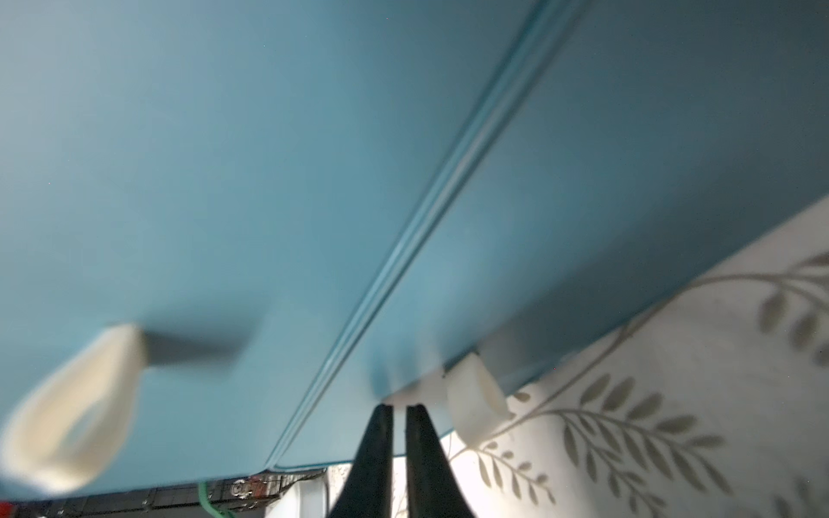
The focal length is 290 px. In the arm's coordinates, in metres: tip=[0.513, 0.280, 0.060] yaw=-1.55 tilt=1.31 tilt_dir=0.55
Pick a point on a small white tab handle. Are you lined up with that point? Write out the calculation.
Small white tab handle: at (90, 389)
Where the gripper would land if lowered vertically: (405, 420)
Error right in the picture ~ 0.033 m (measured parallel to the ground, though from here the point appears left of the landing spot)
Error up in the picture ~ 0.001 m
Picture right, in the arm's axes = (cos(yaw), sin(yaw)) = (cos(-1.55), sin(-1.55)) = (0.021, -1.000)
Picture up, in the arm's axes = (-sin(yaw), cos(yaw)) = (1.000, 0.021)
Move = error right * picture right + error up * picture up = 0.033 * (0.021, -1.000) + 0.001 * (1.000, 0.021) = (0.002, -0.033) m
Goal = tip + move = (0.513, 0.280) + (0.002, -0.033) = (0.515, 0.247) m
Length of the move = sqrt(0.002**2 + (-0.033)**2) = 0.033 m
Lined up (within 0.02 m)? 0.033 >= 0.02, so no
